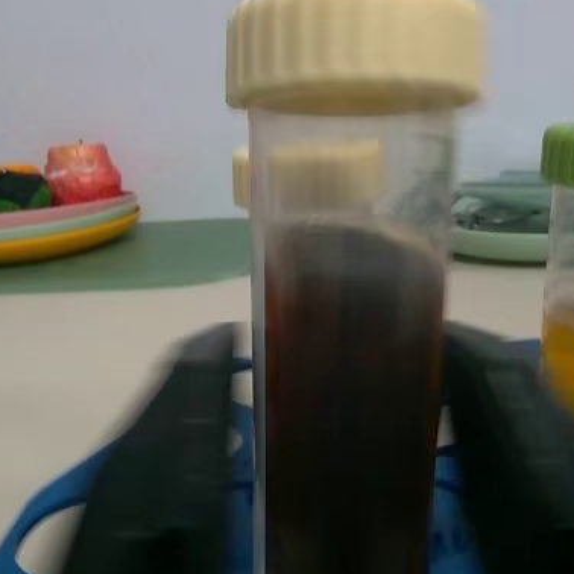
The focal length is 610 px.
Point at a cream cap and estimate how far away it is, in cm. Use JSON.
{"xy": [363, 43], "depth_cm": 6.5}
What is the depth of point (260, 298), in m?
0.088
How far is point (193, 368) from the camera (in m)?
0.083
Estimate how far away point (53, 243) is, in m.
0.495
